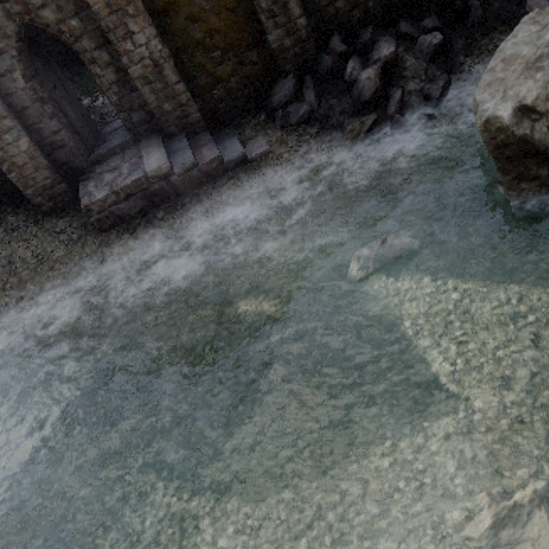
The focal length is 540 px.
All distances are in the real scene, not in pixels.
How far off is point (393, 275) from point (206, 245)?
233 inches

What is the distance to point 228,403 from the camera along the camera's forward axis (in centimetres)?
1208

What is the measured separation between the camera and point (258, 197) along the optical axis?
1699cm

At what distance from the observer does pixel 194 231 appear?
16889 millimetres

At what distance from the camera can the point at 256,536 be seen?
9.42m

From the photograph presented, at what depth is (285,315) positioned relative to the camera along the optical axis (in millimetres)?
13462

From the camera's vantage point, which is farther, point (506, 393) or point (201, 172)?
point (201, 172)

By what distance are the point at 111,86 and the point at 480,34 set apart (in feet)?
38.8

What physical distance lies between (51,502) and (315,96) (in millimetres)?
13921

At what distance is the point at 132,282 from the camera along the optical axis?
645 inches

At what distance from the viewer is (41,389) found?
14.7 metres

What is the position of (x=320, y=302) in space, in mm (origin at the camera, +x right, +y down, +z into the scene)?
(1185, 761, 13365)

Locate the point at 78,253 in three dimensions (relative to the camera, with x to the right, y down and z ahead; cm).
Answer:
(-606, -50, 1772)

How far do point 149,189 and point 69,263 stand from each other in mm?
3403

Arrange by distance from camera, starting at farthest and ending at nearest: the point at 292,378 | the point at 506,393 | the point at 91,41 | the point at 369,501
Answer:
the point at 91,41, the point at 292,378, the point at 506,393, the point at 369,501

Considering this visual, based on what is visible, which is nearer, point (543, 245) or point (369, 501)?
point (369, 501)

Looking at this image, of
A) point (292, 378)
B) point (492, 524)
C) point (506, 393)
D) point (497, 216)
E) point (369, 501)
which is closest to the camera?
point (492, 524)

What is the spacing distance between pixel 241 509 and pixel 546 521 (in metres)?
5.49

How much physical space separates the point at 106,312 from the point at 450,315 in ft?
31.5

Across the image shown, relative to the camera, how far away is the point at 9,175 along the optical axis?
726 inches

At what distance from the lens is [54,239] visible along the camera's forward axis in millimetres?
18593

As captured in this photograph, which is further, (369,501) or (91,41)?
(91,41)

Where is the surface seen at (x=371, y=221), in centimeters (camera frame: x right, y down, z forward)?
(268, -134, 1489)
